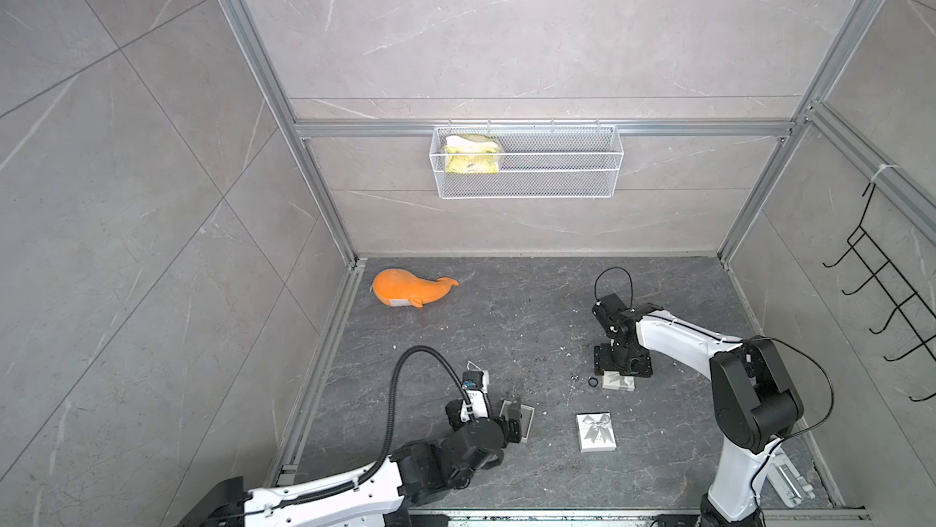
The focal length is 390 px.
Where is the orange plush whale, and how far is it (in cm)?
(399, 288), 105.6 cm
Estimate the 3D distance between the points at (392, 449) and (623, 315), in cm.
44.3
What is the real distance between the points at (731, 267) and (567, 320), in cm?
60.6
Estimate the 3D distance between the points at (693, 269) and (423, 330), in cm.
82.2
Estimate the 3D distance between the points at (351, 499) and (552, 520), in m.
0.439
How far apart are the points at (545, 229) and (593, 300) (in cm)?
26.1
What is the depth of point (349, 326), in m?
1.066
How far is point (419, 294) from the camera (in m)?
1.067
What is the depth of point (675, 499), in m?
0.797
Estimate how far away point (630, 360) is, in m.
0.816
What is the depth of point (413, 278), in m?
1.089
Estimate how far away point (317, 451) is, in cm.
86.1
